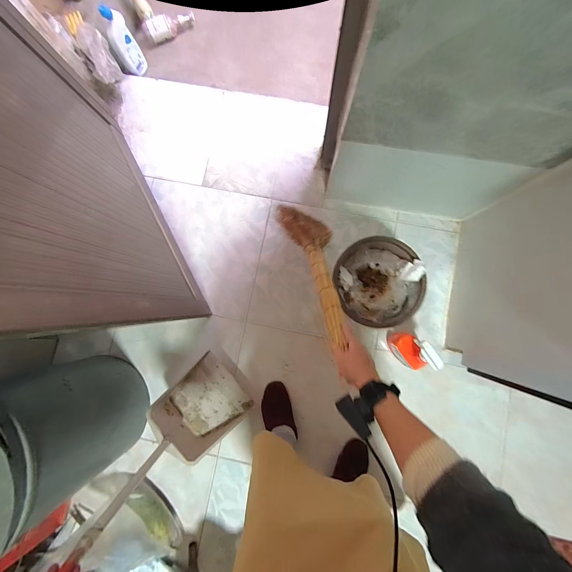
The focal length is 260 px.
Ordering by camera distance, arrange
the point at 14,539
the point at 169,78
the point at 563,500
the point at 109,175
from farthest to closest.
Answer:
the point at 169,78, the point at 563,500, the point at 109,175, the point at 14,539

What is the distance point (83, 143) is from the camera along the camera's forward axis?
30.01 inches

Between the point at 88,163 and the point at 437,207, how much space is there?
1125 millimetres

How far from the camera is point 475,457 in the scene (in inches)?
36.37

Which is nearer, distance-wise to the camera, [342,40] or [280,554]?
[280,554]

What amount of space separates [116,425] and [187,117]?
3.912 ft

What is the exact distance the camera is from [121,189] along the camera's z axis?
831 mm

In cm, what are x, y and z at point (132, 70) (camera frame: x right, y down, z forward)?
(-64.1, -90.1, 109.1)

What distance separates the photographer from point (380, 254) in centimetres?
77.9

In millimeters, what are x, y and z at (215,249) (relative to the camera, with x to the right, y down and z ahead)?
(-280, -143, 1037)

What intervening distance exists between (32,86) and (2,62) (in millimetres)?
71

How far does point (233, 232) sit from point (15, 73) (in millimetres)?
670

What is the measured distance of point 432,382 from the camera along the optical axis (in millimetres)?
947

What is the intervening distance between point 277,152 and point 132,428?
1.167 meters

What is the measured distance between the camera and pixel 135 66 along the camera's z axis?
1086mm

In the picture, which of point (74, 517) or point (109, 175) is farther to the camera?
point (74, 517)

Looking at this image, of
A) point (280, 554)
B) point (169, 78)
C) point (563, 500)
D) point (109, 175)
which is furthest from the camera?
point (169, 78)

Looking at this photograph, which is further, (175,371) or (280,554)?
(175,371)

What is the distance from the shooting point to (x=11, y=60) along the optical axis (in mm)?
622

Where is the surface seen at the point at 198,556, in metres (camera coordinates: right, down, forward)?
(-0.307, 0.946, 0.915)

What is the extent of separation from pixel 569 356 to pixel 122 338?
1.313m

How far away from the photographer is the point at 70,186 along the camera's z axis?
57.8cm

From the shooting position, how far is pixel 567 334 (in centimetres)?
57.0
